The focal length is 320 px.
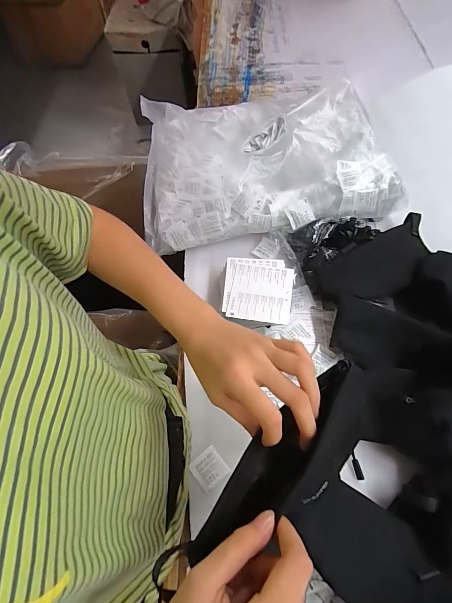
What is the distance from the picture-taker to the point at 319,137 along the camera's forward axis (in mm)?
594

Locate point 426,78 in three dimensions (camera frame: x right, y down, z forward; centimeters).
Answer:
(42.5, -47.4, 67.7)

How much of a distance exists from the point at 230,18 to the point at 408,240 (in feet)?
3.173

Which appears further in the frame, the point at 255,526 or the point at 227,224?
the point at 227,224

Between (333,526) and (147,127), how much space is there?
85.45 inches

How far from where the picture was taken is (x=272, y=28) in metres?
0.967

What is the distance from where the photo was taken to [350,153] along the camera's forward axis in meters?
0.568

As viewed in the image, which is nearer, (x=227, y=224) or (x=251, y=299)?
(x=251, y=299)

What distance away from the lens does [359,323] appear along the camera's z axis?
0.449m

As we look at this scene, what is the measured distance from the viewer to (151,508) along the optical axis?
12.08 inches

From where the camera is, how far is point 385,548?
337mm

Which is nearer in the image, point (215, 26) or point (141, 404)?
point (141, 404)

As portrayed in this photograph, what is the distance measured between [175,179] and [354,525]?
0.564 metres

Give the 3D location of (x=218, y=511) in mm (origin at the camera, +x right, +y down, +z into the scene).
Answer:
(-6, 159, 241)

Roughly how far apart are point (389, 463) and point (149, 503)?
302mm

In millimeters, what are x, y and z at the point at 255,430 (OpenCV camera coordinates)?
(25, 110, 271)

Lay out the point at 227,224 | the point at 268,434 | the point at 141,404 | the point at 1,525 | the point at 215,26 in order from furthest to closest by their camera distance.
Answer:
1. the point at 215,26
2. the point at 227,224
3. the point at 141,404
4. the point at 268,434
5. the point at 1,525

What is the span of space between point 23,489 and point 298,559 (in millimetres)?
167

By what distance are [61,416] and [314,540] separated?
29.5cm

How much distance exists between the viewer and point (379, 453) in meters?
0.412

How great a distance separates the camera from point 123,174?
36.61 inches

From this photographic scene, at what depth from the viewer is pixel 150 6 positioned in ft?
5.318

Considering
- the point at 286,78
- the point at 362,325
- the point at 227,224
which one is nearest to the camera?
the point at 362,325
